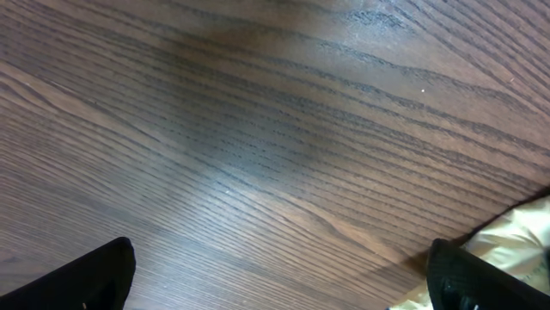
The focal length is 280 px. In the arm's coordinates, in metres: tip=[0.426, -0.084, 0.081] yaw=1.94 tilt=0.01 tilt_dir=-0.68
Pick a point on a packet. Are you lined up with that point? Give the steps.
Packet: pixel (516, 245)
Where the gripper would land: (275, 146)
Offset right in the image ≈ 0.174 m
Offset up in the image ≈ -0.073 m
Image right, in the arm's axes = (cos(yaw), sin(yaw)) = (cos(1.94), sin(1.94)) = (-0.361, 0.933)
Image up, in the arm's axes = (-sin(yaw), cos(yaw)) = (-0.933, -0.361)
Move = offset right × image right + offset up × image up = 0.174 × (-0.361, 0.933) + (-0.073) × (-0.933, -0.361) = (0.005, 0.189) m
Goal = tip + move = (0.426, -0.084) + (0.005, 0.189) = (0.431, 0.105) m
Length of the move = √(0.005² + 0.189²) = 0.189 m
Lined up (within 0.02 m)? 0.189 ≥ 0.02, so no
